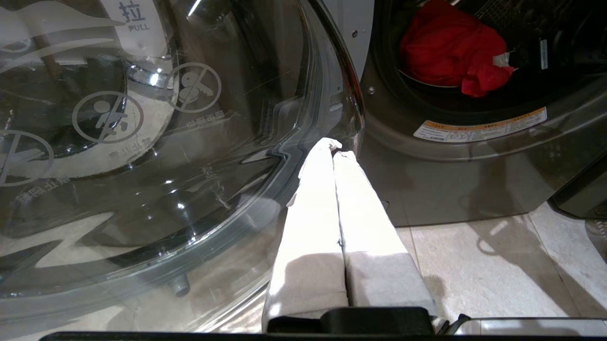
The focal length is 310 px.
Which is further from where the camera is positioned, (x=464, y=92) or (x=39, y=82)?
(x=464, y=92)

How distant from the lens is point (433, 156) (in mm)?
576

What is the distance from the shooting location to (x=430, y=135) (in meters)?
0.568

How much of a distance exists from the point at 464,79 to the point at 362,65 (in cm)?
32.9

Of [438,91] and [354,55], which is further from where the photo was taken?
[438,91]

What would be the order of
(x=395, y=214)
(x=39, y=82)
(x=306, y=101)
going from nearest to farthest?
(x=39, y=82)
(x=306, y=101)
(x=395, y=214)

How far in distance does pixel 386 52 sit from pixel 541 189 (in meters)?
0.558

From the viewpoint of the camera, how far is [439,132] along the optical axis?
1.851 ft

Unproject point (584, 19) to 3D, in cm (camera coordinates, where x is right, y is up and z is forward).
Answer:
(47.4, 25.7, 52.0)

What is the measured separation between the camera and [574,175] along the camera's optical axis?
26.75 inches

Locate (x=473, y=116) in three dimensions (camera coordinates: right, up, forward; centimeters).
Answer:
(30.2, 9.9, 54.6)

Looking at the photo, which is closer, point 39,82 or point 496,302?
point 39,82

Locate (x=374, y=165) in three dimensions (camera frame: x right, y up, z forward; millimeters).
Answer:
(136, 14, 584)

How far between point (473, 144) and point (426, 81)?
0.152 metres

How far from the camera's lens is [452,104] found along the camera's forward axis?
55.4 centimetres

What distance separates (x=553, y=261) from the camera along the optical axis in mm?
748

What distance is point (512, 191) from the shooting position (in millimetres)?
701

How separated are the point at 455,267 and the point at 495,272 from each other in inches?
3.68

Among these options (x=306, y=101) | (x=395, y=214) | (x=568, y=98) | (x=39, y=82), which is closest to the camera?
(x=39, y=82)

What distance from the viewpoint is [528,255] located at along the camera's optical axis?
0.757 metres

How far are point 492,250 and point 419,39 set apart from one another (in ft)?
1.774

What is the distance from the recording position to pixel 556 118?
1.811 feet

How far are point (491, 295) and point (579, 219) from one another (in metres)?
0.356
